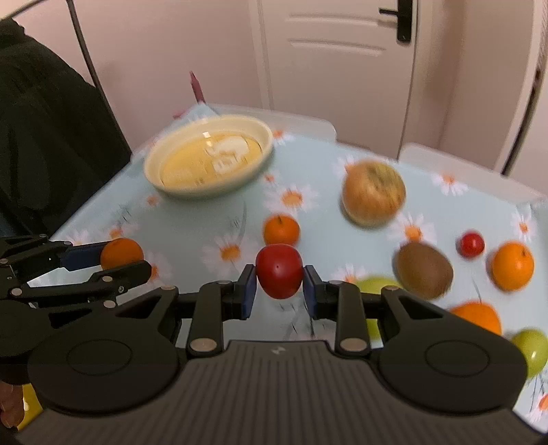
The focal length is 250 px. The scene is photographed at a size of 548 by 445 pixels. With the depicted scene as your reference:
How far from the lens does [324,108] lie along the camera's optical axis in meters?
1.270

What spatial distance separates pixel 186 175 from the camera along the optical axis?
0.364m

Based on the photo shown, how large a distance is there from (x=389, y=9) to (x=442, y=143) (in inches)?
25.13

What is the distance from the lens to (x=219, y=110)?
460mm

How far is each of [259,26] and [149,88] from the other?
697 mm

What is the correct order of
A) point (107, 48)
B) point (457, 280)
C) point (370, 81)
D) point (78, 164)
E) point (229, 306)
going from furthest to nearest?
1. point (370, 81)
2. point (107, 48)
3. point (78, 164)
4. point (457, 280)
5. point (229, 306)

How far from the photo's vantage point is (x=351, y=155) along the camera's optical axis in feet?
1.212

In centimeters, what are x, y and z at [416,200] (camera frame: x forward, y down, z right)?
(29.8, -1.3, 18.1)

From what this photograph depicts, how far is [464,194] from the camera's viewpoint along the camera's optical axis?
0.293 metres

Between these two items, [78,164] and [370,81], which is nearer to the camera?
[78,164]

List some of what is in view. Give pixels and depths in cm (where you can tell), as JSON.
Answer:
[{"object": "large apple", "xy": [373, 193], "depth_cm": 23.6}, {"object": "kiwi", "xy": [424, 270], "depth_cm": 19.7}, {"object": "dark chair", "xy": [51, 144]}, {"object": "small red fruit", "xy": [279, 270], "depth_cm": 13.4}, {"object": "cream bowl", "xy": [209, 160], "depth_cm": 38.3}, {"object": "daisy tablecloth", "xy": [192, 223], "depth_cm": 30.5}]

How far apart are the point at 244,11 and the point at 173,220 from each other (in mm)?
1223

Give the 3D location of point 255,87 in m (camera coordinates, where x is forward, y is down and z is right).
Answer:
(1.329, -0.690, -0.123)

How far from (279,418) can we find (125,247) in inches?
6.81

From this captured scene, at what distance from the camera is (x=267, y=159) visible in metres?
0.383

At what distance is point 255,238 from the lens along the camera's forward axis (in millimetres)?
280

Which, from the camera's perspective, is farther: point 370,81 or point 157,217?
point 370,81

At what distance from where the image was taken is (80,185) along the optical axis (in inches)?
12.39
